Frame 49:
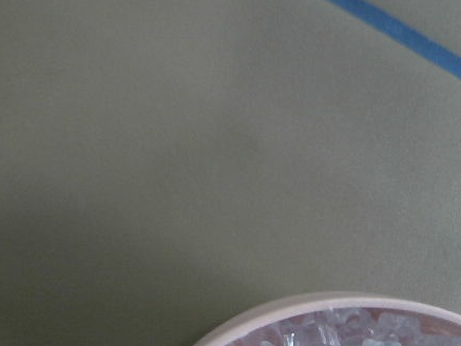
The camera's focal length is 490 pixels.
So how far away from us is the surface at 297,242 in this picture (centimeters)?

27.5 centimetres

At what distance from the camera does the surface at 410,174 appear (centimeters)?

27.6 centimetres

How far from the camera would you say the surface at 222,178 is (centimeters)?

27.2 centimetres

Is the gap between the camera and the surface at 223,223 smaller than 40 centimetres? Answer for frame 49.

yep

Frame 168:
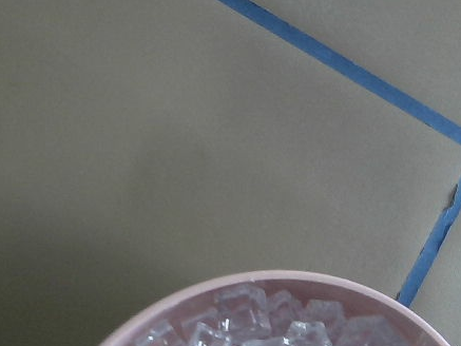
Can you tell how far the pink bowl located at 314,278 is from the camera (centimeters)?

20.1 centimetres

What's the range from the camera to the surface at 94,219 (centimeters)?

29.1 centimetres

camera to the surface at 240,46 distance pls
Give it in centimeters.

30.5 centimetres

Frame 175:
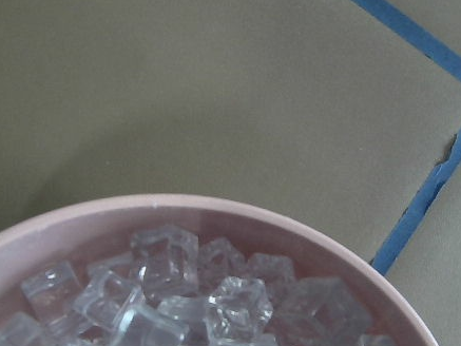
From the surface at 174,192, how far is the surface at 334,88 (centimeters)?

9.6 centimetres

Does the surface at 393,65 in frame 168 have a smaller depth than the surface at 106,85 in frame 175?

nope

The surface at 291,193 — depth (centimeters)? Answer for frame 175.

24.8 centimetres

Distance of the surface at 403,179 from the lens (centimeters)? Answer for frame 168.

31.0 centimetres

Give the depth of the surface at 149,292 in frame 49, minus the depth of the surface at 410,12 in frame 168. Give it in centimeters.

-4.4 centimetres

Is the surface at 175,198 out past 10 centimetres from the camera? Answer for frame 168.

yep

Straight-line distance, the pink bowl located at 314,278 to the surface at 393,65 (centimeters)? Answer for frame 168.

17.2 centimetres

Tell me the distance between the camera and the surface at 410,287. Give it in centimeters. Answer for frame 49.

27.8 centimetres

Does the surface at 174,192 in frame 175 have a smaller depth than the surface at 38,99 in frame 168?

yep

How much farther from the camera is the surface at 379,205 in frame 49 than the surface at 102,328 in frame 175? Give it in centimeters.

9.7 centimetres

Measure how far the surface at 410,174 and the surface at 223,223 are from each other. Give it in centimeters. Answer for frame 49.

10.9 centimetres

